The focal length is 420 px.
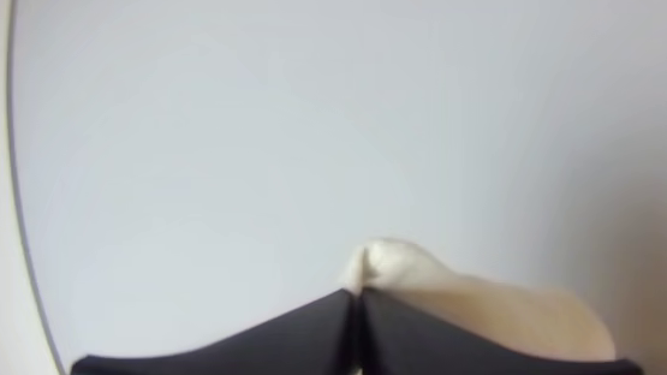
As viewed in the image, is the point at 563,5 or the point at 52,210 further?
the point at 52,210

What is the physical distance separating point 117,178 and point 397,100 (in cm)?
46.5

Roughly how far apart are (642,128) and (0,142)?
1.196 metres

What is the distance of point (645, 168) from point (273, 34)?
63.0cm

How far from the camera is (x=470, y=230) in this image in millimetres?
569

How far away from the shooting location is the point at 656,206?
0.536 meters

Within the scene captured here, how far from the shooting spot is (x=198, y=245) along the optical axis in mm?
615

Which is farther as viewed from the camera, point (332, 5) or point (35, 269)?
point (35, 269)

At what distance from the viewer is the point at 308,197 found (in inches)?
23.28

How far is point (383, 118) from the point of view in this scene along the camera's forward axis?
574mm

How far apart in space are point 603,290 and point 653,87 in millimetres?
350

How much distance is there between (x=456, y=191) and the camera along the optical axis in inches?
22.37

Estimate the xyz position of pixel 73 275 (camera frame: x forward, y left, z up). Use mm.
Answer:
(648, 483, -161)

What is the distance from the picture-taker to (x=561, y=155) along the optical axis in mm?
549

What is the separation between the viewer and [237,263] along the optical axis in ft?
1.998

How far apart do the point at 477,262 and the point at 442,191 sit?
0.386 ft

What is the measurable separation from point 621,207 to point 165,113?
739 mm

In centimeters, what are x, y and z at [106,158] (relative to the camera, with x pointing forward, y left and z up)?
(62.6, 38.4, 5.0)

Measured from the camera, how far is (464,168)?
1.854 feet

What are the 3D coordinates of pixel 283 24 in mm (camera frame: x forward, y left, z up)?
(583, 77, 242)
